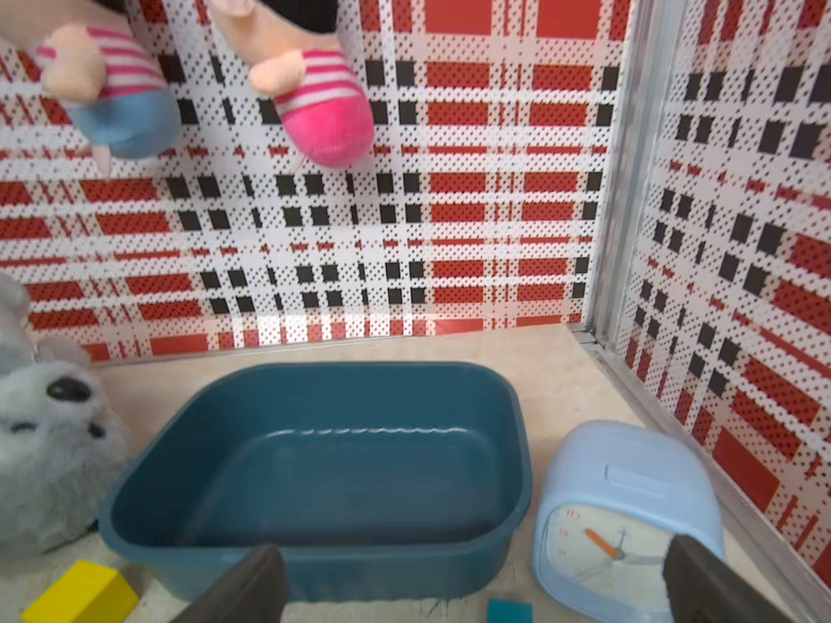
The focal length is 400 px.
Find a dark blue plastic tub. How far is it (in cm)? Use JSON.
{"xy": [358, 464], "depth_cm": 32.2}
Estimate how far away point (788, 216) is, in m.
0.317
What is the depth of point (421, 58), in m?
0.412
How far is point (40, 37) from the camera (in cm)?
27.5
